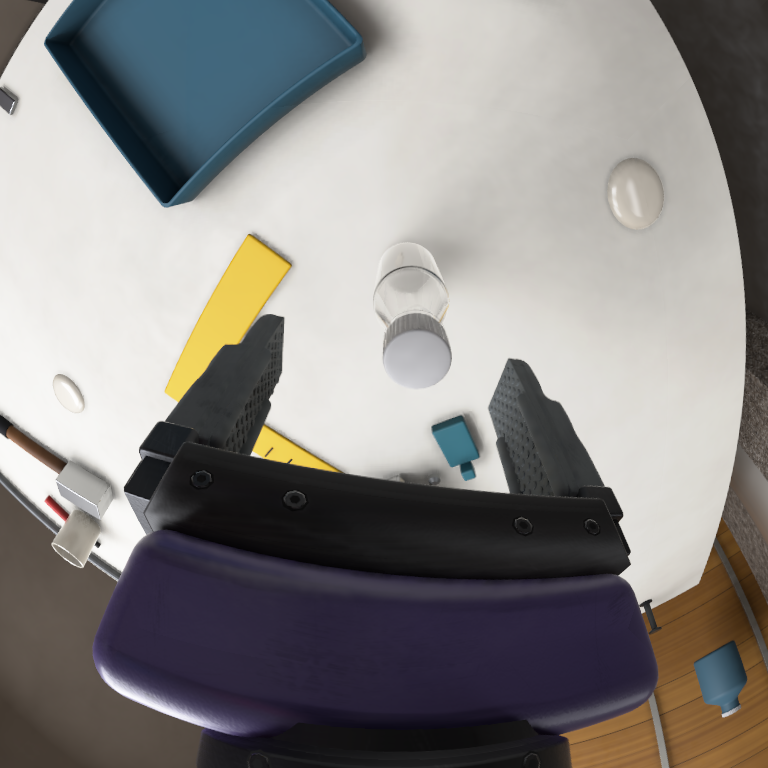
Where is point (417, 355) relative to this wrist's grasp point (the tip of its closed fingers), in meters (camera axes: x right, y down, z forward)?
(0.008, -0.002, -0.022)

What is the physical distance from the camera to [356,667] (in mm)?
37

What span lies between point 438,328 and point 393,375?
0.97 inches

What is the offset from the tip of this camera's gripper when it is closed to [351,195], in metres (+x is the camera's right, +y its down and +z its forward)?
(-0.025, -0.115, 0.061)

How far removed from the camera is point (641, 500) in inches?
15.12

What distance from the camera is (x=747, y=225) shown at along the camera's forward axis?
0.578 metres

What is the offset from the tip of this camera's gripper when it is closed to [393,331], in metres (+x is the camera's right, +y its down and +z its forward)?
(-0.001, -0.011, -0.020)

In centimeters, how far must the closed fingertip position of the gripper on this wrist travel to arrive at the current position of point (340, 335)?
12.6

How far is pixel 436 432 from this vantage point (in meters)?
0.306

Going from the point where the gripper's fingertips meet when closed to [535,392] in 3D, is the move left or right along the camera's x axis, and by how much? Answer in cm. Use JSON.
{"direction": "right", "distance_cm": 5.3}

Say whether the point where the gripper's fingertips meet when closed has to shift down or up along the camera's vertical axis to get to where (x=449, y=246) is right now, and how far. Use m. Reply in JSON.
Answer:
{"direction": "up", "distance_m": 0.085}

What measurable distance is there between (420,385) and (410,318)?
0.085 ft

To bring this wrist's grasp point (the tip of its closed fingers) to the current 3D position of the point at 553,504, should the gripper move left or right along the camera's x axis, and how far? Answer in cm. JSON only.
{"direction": "right", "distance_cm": 3.2}

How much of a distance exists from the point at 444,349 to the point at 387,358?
2.1cm

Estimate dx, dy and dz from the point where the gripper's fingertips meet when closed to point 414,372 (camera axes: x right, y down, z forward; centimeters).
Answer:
(0.7, 0.4, -1.8)

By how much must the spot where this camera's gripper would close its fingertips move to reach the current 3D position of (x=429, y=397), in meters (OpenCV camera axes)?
(0.034, 0.020, 0.146)

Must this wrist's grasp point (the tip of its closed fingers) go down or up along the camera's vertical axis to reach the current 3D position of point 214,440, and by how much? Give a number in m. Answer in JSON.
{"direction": "down", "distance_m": 0.022}

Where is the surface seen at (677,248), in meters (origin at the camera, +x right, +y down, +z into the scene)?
(0.241, -0.111, 0.213)

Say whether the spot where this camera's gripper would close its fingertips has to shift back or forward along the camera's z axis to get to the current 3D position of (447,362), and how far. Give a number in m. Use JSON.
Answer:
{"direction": "back", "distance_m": 0.021}

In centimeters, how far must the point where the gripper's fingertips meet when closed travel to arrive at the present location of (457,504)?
9.4
